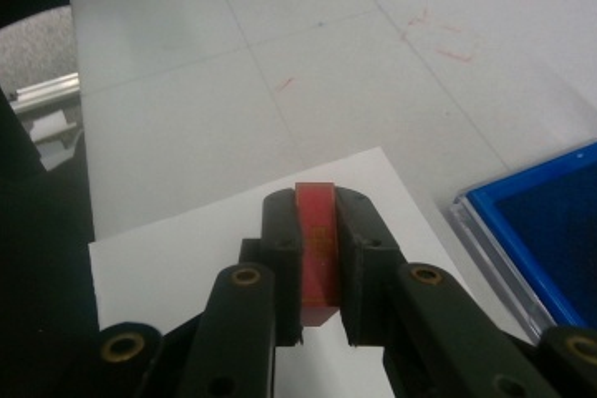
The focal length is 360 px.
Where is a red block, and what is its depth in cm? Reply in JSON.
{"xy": [314, 194], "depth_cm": 10.5}
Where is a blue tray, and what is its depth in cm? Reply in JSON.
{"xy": [554, 211], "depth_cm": 14.7}
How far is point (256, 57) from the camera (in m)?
0.222
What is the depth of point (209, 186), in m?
0.181
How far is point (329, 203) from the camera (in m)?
0.103
